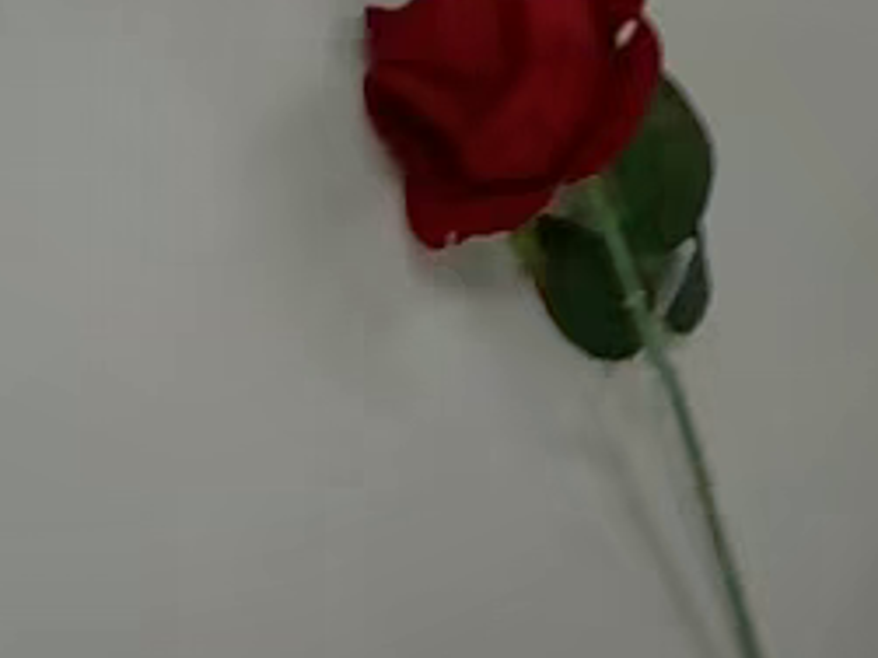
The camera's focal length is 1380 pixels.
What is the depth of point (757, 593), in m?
0.453
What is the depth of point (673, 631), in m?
0.426
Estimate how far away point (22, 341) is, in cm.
32.0
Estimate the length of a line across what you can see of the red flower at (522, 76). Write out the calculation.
Real span ≈ 8.4 cm
Edge pixels: (378, 132), (649, 27)
Span in the image = sqrt((649 - 378)^2 + (132 - 27)^2) = 291 px
